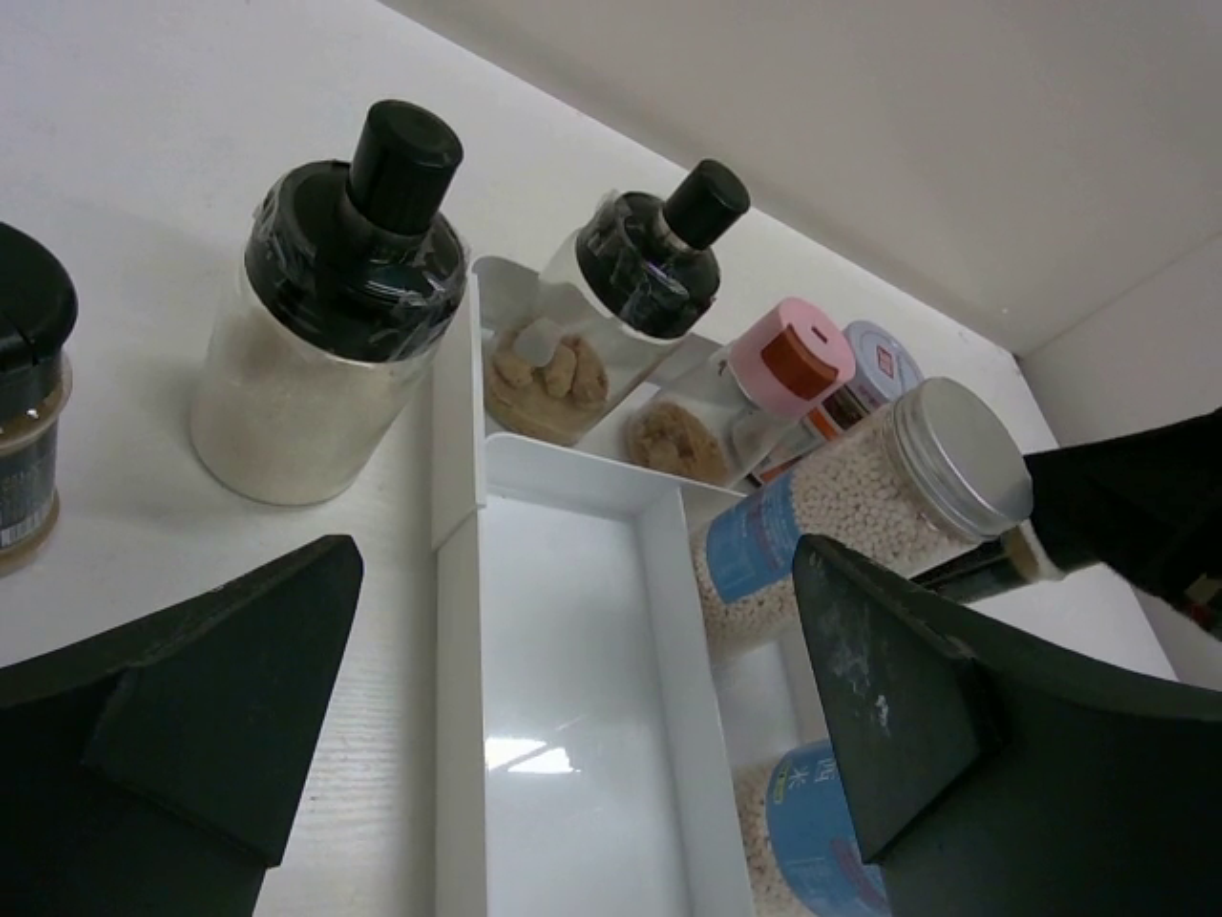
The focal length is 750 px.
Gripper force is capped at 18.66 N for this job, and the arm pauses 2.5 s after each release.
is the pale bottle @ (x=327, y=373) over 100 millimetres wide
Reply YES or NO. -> NO.
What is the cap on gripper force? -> 18.66 N
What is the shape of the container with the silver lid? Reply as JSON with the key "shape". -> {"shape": "cylinder"}
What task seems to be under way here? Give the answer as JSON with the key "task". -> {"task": "sorting seasoning jars into an organizer"}
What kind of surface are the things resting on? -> A white tabletop
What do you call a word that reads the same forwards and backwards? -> A palindrome
